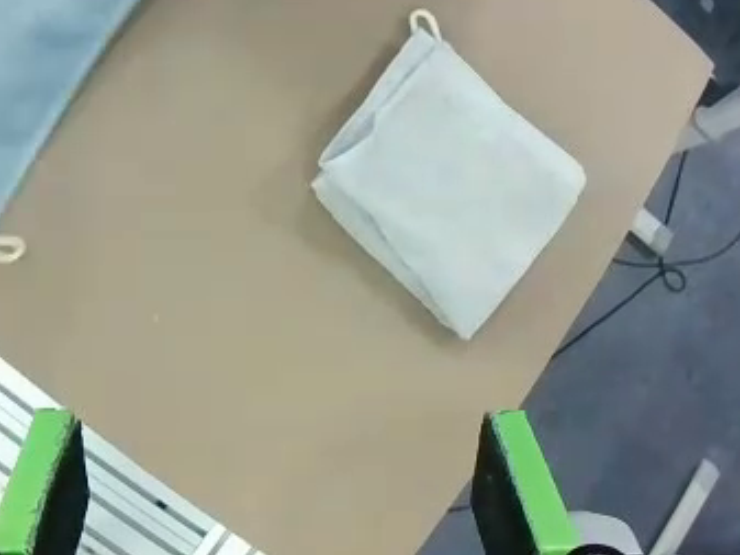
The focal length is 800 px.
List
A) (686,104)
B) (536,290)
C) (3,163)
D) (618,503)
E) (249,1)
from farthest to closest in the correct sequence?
(618,503)
(686,104)
(536,290)
(249,1)
(3,163)

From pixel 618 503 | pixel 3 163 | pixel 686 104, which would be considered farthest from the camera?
pixel 618 503

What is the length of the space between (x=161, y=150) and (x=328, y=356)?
201 mm

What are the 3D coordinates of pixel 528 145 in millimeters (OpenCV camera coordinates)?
(131, -106, 637)

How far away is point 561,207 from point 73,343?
396mm

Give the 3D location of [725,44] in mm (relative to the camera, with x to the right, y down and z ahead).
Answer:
(636, -394, 1266)

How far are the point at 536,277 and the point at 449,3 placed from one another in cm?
24.2

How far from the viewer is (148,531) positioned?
2.252ft

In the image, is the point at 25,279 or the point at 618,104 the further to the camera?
the point at 618,104

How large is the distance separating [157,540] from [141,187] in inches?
13.12

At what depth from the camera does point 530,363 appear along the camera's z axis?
2.108ft

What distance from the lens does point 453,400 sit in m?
0.624

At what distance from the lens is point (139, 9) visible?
577mm

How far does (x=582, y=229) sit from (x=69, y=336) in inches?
16.72

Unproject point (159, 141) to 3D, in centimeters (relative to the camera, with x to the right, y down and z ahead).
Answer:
(-15.8, -10.2, 57.7)

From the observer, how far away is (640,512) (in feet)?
5.443

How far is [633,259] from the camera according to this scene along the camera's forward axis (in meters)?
1.678

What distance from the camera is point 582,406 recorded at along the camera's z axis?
5.348 ft

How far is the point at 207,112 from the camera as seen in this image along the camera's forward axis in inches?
23.13

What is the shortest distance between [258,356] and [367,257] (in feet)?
0.372

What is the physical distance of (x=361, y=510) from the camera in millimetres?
601

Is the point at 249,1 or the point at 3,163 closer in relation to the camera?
the point at 3,163

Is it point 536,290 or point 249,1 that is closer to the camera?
point 249,1
